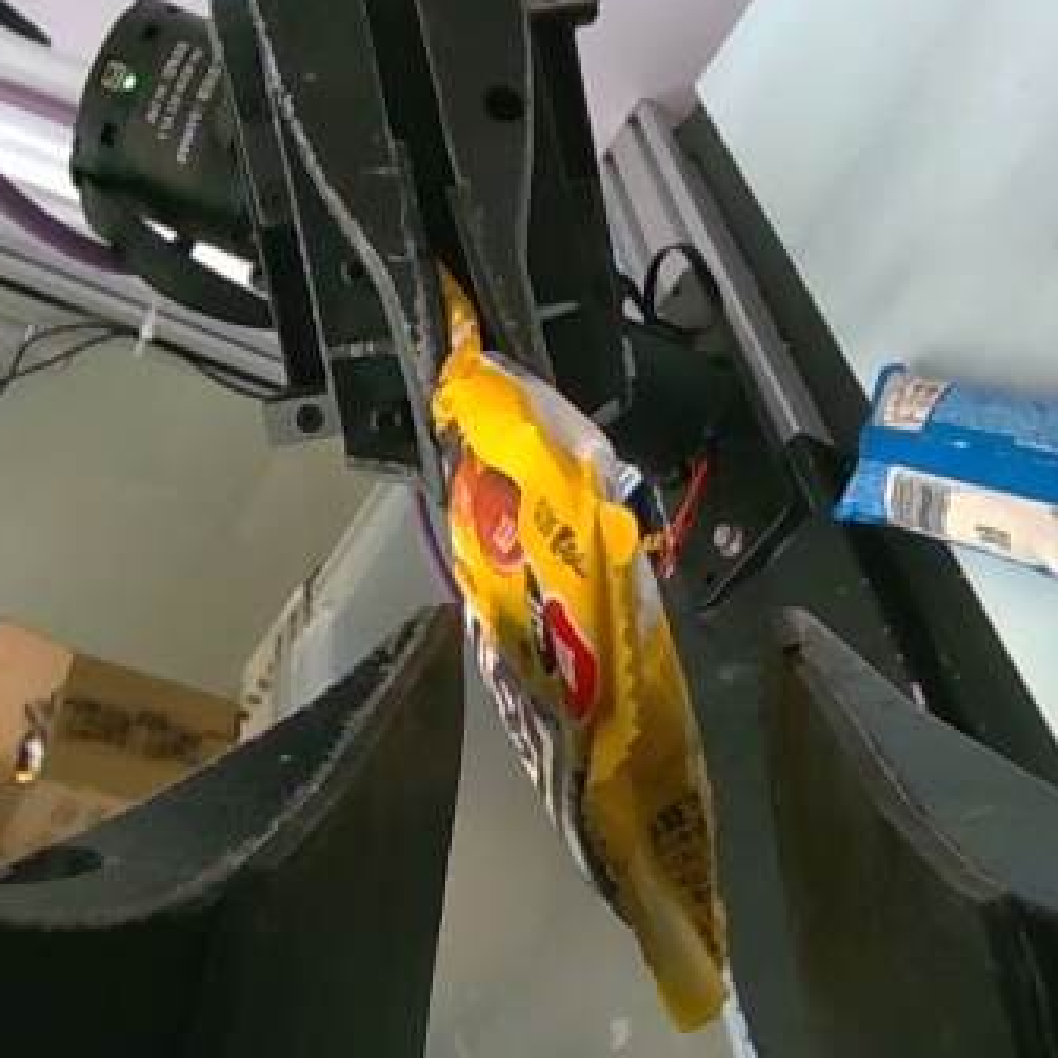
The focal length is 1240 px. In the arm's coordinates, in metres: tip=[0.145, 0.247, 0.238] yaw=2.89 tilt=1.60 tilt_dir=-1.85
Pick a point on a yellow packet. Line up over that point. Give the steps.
Yellow packet: pixel (566, 626)
Spot straight below the gripper: (610, 623)
Offset right in the picture ≈ 0.009 m (measured in the arm's xy plane; from this camera angle, the point appears left of the landing spot)
Offset up in the picture ≈ -0.011 m
Picture right, in the arm's axes = (cos(yaw), sin(yaw)) = (cos(2.89), sin(2.89)) = (-0.969, 0.249)
Picture up, in the arm's axes = (-sin(yaw), cos(yaw)) = (-0.249, -0.969)
Move = offset right · picture right + offset up · picture up = 0.009 · (-0.969, 0.249) + (-0.011) · (-0.249, -0.969) = (-0.006, 0.013) m
Goal = tip + move = (0.145, 0.247) + (-0.006, 0.013) = (0.139, 0.260) m
Distance to move = √((-0.006)² + 0.013²) = 0.014 m
Lined up to begin with (within 0.02 m)? 0.014 < 0.02, so yes
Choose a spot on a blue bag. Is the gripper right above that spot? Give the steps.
Blue bag: pixel (996, 475)
Spot straight below the gripper: (610, 623)
Offset right in the picture ≈ -0.069 m (measured in the arm's xy plane; from this camera angle, the point appears right of the landing spot)
Offset up in the picture ≈ 0.176 m
Picture right, in the arm's axes = (cos(yaw), sin(yaw)) = (cos(2.89), sin(2.89)) = (-0.969, 0.249)
Picture up, in the arm's axes = (-sin(yaw), cos(yaw)) = (-0.249, -0.969)
Move = offset right · picture right + offset up · picture up = -0.069 · (-0.969, 0.249) + 0.176 · (-0.249, -0.969) = (0.023, -0.188) m
Goal = tip + move = (0.145, 0.247) + (0.023, -0.188) = (0.168, 0.059) m
Distance to move = √(0.023² + (-0.188)²) = 0.189 m
Lined up (within 0.02 m)? 0.189 ≥ 0.02, so no
